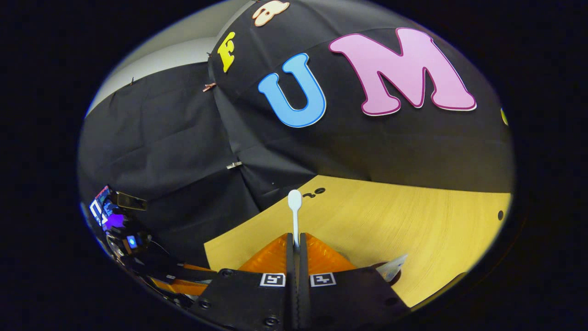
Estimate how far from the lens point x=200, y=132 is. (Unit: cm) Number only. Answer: 83.9
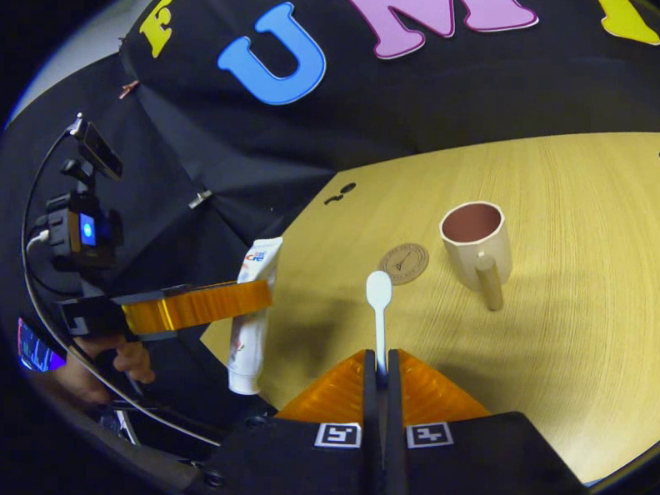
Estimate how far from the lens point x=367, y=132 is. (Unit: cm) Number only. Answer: 68.7
